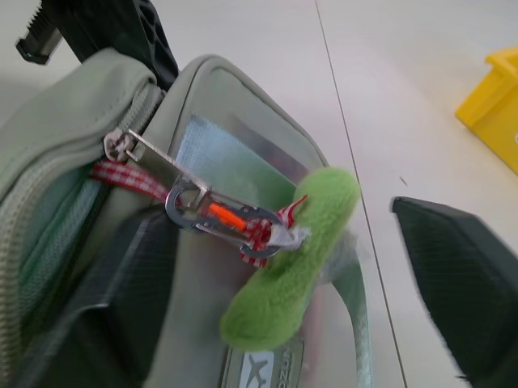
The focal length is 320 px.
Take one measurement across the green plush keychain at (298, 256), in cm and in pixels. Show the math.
Actual span ≈ 6.8 cm
Endpoints: (244, 350), (348, 171)
Span in the image = sqrt((348 - 244)^2 + (350 - 171)^2) = 207 px
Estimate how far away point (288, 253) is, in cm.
9.4
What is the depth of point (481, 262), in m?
0.06
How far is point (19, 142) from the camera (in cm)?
7.4
